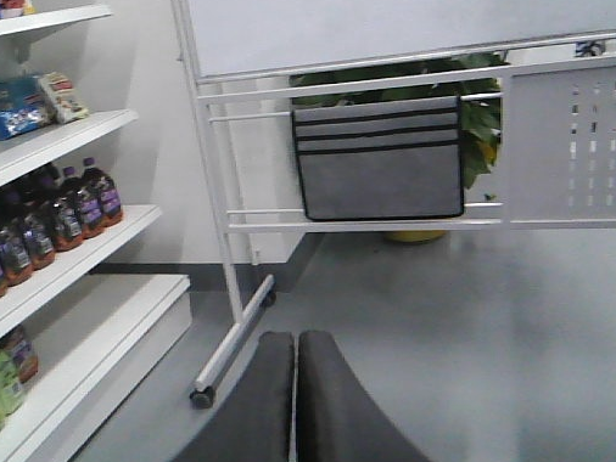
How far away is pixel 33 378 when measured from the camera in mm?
1513

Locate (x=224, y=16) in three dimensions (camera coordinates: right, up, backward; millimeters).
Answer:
(-200, 516, -1441)

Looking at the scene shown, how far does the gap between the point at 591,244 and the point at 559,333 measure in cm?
90.0

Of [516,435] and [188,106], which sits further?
[188,106]

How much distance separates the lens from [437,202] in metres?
1.34

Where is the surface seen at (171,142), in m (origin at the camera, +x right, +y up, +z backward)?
(-0.467, 0.301, -2.041)

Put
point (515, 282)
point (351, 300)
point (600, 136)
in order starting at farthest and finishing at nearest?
point (351, 300)
point (515, 282)
point (600, 136)

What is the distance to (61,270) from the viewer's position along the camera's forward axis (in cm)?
151.1

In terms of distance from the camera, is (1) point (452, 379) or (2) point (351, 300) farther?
(2) point (351, 300)

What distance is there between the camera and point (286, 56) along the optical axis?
144.2cm

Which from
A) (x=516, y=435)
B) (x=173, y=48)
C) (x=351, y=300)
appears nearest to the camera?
(x=516, y=435)

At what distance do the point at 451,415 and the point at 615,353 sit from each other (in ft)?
1.46

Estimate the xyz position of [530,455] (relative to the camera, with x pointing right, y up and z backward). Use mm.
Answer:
(429, -435, -1187)

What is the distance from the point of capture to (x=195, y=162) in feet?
6.70

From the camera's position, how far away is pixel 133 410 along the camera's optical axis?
1625mm

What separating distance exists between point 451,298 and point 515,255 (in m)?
0.33

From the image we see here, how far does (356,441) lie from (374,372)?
65.09 inches

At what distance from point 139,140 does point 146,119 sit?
84 millimetres

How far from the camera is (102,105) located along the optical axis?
2.05 m

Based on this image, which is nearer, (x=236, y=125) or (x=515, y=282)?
(x=515, y=282)

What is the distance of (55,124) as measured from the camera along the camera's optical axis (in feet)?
5.73

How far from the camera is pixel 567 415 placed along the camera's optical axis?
1.27 meters

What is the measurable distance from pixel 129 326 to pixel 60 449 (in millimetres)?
387
